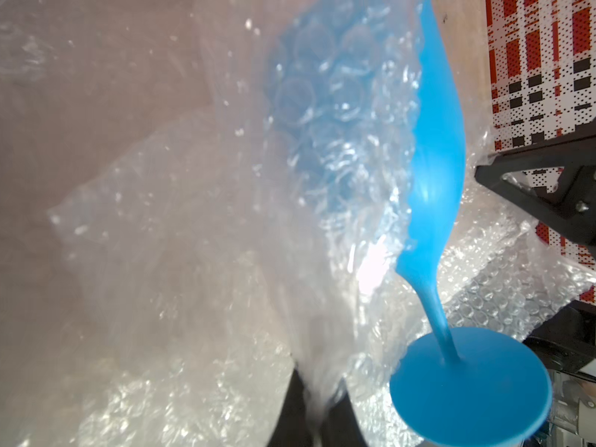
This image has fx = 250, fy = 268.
How much depth separates the point at x=72, y=35 from the point at x=230, y=418, in mm? Return JSON.

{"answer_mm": 50}

Which is closer to the camera if you compare the point at x=476, y=63 and the point at x=103, y=87? Return JSON.

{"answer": "point at x=103, y=87"}

What depth would a depth sensor at the camera report for the point at x=78, y=111, in mm? Return JSON.

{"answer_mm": 122}

Report the depth value at the point at x=156, y=342. Measure in mm. Return JSON.

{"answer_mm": 144}

Let me know the depth of the point at x=536, y=121. Measure in mm. Return JSON.

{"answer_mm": 505}

Not the pixel distance, the real one: how far is the point at x=78, y=111 from the point at x=476, y=63, in mm? Return JSON.

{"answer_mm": 595}

